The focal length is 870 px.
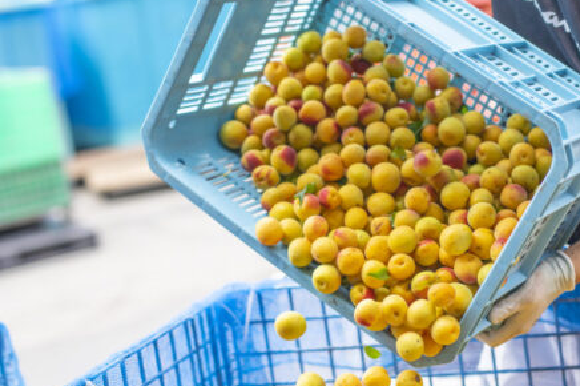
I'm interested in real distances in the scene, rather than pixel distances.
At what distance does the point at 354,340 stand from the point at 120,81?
17.8ft

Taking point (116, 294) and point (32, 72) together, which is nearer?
point (116, 294)

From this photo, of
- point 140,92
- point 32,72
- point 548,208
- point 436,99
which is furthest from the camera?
point 140,92

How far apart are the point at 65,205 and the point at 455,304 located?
445 centimetres

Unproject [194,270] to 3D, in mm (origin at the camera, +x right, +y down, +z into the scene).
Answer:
(-495, 408, 4636)

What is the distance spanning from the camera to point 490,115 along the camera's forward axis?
1.60 meters

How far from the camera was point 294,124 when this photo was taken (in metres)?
1.53

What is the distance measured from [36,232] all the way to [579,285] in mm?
4383

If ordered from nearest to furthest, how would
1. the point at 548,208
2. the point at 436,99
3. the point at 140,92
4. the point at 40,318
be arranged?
the point at 548,208
the point at 436,99
the point at 40,318
the point at 140,92

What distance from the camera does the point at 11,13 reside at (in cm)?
632

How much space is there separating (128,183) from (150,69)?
3.22 ft

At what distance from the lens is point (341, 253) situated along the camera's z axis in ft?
4.41

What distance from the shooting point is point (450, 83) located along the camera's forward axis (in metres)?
1.54

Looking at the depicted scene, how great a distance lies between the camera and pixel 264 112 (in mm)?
1583

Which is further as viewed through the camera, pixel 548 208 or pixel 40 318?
pixel 40 318

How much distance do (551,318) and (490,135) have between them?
36cm

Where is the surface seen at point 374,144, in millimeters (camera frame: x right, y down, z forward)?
(144, -83, 1476)

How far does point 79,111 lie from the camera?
23.2 ft

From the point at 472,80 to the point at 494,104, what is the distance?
0.35 m

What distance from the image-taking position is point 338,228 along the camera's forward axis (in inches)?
56.0

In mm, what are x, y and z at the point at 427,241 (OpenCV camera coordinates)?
(214, 75, 1340)

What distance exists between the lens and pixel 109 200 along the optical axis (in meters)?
6.42

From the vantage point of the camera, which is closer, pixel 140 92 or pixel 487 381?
pixel 487 381
